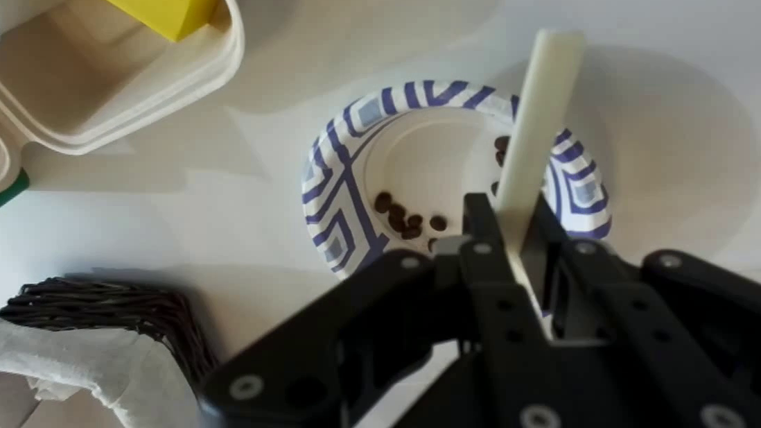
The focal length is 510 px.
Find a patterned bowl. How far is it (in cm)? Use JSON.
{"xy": [341, 241], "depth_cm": 27.5}
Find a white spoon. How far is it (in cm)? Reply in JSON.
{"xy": [541, 125], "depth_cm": 14.1}
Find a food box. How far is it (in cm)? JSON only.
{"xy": [232, 46], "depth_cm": 21.3}
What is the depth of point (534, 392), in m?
0.07
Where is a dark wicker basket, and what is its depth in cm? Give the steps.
Position in the image: (115, 307)
Endpoints: (35, 283), (211, 347)
Span in pixels = sqrt((211 - 35)^2 + (347 - 283)^2) = 187 px
Real span ≈ 13.4 cm
Distance from the camera = focal length * real span / span in pixels = 510 * 13.4 / 187 = 36.5 cm
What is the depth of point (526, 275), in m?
0.16
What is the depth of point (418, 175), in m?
0.28
